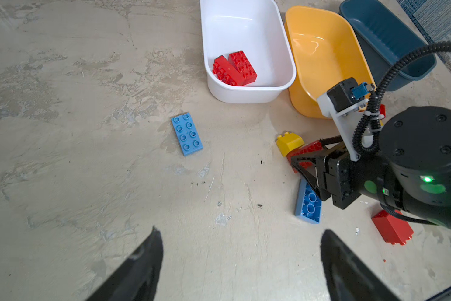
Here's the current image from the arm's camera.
Name the horizontal side of the red block at (396, 231), as seen in the picture, where the gripper is.
=> left
Which way does the red block at (396, 231) have to go in the picture to reach the blue brick at (191, 144)? Up or down?
=> up
From the camera's view, does the red block at (396, 231) sit to the right or to the left of the blue brick at (191, 144)?
=> right
